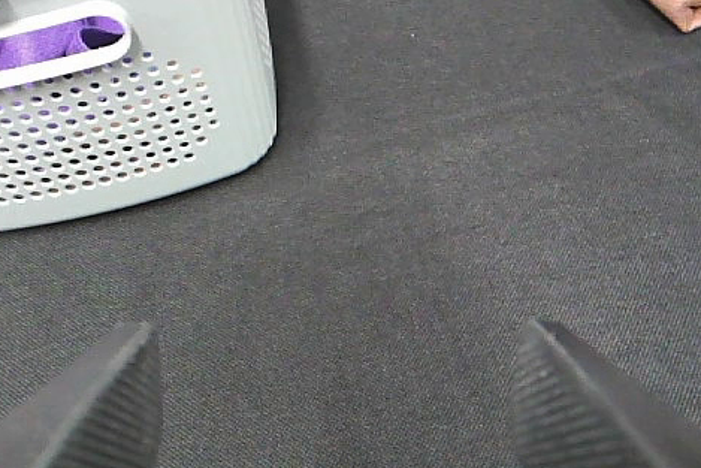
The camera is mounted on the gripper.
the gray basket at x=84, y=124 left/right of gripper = Left
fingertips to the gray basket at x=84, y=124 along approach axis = 28.6 centimeters
